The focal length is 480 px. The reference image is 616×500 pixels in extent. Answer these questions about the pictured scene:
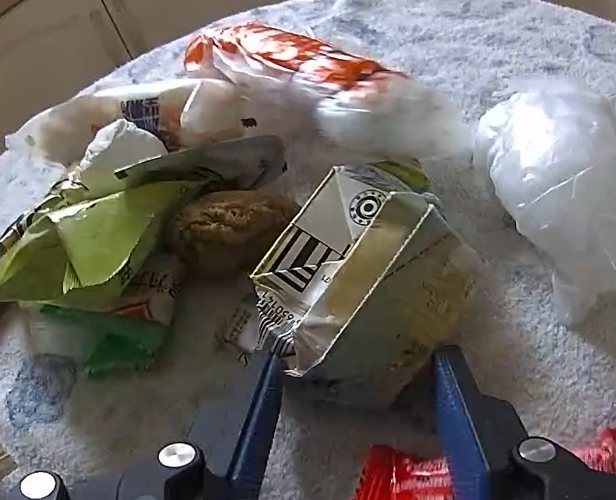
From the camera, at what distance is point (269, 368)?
10.5 centimetres

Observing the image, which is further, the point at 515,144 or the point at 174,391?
the point at 174,391

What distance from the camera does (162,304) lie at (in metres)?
0.153

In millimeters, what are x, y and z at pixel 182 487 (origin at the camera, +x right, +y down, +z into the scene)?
(-22, 40, 72)

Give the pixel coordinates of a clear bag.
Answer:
(565, 195)

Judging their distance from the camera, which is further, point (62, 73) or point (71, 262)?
point (62, 73)

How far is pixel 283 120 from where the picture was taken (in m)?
0.175

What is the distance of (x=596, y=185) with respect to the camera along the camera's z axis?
0.091 meters

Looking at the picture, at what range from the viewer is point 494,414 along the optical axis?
0.281 ft

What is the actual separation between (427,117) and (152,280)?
0.104 m

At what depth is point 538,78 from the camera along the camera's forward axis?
187 mm

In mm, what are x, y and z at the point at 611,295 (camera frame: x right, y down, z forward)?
(87, 14, 118)

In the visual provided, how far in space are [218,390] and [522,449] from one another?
0.093 metres

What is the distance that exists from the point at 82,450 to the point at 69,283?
58 mm

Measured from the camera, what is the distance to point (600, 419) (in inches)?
3.91

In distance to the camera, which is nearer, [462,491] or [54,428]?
[462,491]

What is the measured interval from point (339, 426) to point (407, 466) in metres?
0.022

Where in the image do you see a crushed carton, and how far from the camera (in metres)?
[363,273], 0.109 metres

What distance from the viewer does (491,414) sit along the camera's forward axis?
8.6cm
